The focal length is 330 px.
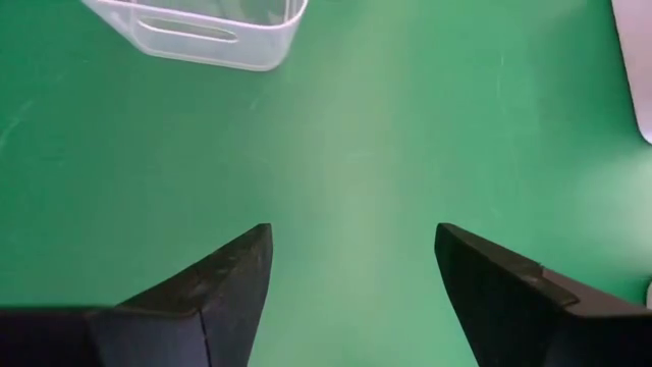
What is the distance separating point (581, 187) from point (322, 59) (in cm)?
26.7

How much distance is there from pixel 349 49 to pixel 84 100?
209 millimetres

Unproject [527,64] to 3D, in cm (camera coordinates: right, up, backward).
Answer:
(19.0, 11.3, -31.0)

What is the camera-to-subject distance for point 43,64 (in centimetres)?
24.0

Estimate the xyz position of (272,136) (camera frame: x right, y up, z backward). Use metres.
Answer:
(-0.041, 0.038, -0.264)

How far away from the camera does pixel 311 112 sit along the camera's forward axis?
27.1cm

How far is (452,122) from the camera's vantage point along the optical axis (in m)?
0.29

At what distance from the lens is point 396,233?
275mm

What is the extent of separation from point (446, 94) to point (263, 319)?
9.51 inches

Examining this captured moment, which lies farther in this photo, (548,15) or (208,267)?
(548,15)

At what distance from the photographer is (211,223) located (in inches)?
9.87

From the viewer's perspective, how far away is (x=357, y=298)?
0.869 feet

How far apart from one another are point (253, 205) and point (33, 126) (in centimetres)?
16.5

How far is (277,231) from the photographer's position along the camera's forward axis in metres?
0.26

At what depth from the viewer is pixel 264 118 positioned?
0.866 ft

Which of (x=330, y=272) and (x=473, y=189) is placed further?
(x=473, y=189)

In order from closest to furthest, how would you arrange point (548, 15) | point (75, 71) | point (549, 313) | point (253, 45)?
point (549, 313) < point (253, 45) < point (75, 71) < point (548, 15)

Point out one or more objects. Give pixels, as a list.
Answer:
- clear tray (204, 30)
